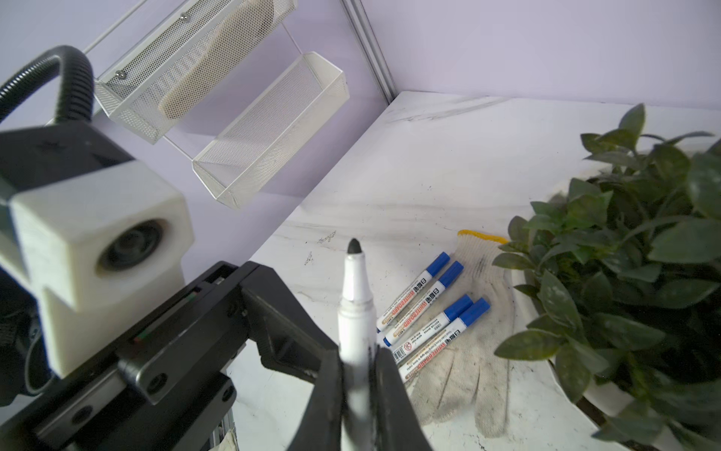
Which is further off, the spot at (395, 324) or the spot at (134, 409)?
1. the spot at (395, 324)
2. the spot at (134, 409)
1.
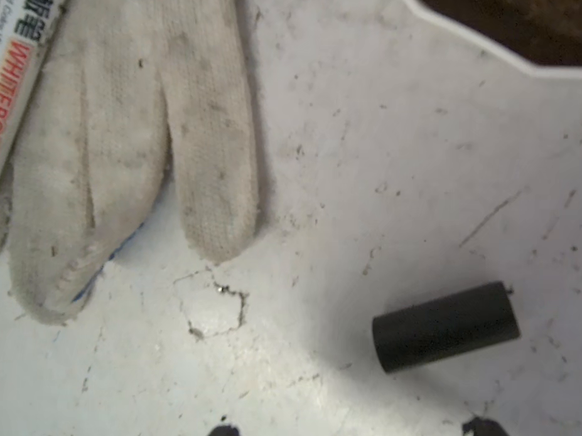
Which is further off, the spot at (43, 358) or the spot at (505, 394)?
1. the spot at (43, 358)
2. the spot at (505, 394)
1.
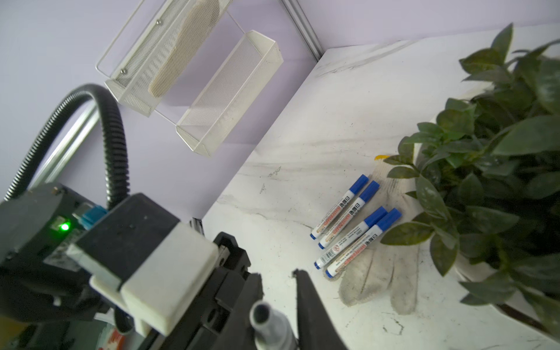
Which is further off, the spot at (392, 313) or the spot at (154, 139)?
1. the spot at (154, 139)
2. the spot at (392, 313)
1.
